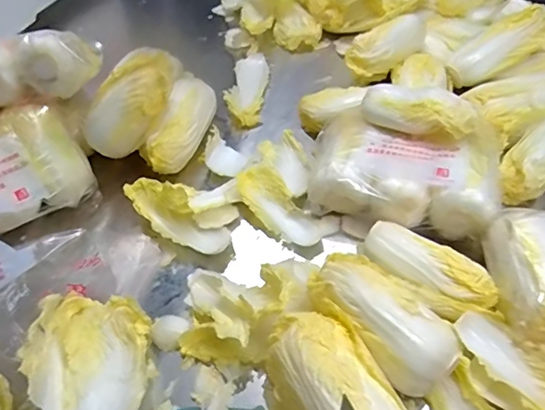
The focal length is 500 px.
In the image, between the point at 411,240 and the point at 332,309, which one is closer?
the point at 332,309

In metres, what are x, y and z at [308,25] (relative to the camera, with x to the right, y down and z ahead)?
(0.053, -0.266, 0.740)

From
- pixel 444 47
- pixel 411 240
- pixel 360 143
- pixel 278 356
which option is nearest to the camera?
pixel 278 356

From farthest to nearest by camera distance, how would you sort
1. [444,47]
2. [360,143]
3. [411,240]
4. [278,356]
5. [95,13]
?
1. [95,13]
2. [444,47]
3. [360,143]
4. [411,240]
5. [278,356]

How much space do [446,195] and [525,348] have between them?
151 mm

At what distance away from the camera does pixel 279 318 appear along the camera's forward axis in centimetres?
41.5

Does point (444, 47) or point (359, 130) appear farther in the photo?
point (444, 47)

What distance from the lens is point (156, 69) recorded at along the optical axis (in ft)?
1.79

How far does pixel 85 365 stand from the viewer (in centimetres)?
44.6

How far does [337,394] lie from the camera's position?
0.36m

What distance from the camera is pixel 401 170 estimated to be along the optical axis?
497mm

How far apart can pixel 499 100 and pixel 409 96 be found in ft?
0.41

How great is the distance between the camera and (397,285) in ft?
1.40

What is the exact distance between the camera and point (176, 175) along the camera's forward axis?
0.60 m

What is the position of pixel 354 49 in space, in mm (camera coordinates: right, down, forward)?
(98, -185, 595)

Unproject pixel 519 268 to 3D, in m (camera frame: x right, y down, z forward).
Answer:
(0.218, 0.056, 0.439)

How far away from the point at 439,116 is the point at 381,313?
215 mm

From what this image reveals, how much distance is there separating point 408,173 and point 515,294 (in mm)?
146

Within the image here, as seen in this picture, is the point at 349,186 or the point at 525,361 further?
the point at 349,186

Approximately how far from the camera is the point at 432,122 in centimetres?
49.9

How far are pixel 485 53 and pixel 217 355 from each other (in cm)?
45.7

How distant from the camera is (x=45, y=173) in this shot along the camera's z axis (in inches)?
20.64

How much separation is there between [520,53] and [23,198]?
1.897ft
